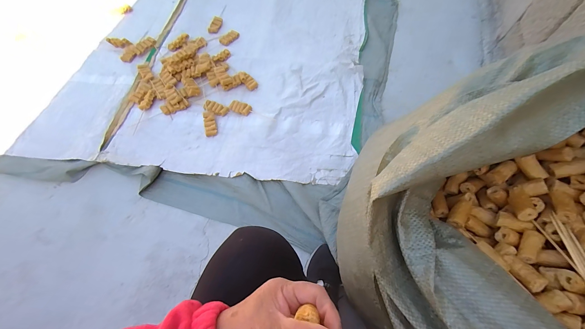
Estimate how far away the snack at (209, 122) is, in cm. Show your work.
Edge pixels: (208, 111), (212, 136)
Physical span ≈ 9.2 cm
Span in the image = √((212 − 208)² + (136 − 111)²) = 25 px
Focal length ≈ 250 px
Depth = focal length × physical span ÷ span in the image = 250 × 9.2 ÷ 25 = 92.0 cm
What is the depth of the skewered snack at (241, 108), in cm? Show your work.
Edge pixels: (229, 104), (251, 111)
Physical span ≈ 8.2 cm
Span in the image = √((251 − 229)² + (111 − 104)²) = 23 px
Depth = focal length × physical span ÷ span in the image = 250 × 8.2 ÷ 23 = 89.1 cm
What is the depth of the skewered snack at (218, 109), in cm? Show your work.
Edge pixels: (204, 103), (227, 113)
Physical span ≈ 9.4 cm
Span in the image = √((227 − 204)² + (113 − 103)²) = 25 px
Depth = focal length × physical span ÷ span in the image = 250 × 9.4 ÷ 25 = 94.0 cm
